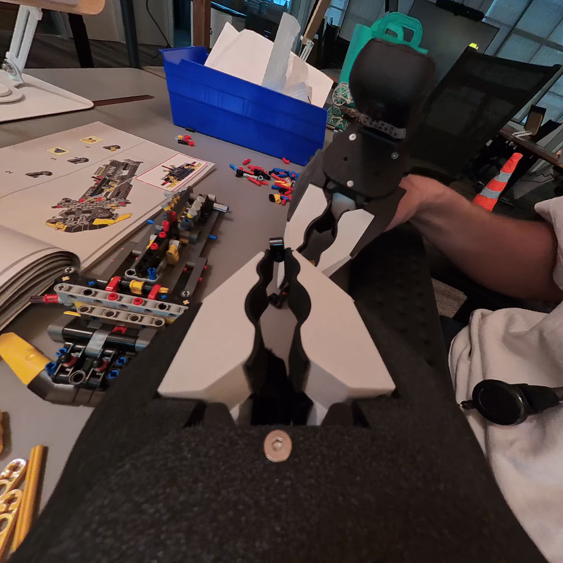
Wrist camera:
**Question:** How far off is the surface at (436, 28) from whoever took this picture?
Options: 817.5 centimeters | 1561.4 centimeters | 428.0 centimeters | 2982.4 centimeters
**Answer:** 428.0 centimeters

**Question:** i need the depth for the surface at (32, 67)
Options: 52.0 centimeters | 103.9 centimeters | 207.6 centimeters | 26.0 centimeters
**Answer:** 207.6 centimeters

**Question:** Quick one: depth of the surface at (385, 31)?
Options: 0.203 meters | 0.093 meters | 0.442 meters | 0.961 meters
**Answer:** 0.961 meters

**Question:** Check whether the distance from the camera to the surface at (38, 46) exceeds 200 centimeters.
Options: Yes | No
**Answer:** Yes

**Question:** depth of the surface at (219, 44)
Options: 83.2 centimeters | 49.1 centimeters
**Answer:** 49.1 centimeters

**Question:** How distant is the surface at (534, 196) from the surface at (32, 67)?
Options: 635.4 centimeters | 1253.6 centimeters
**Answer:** 635.4 centimeters

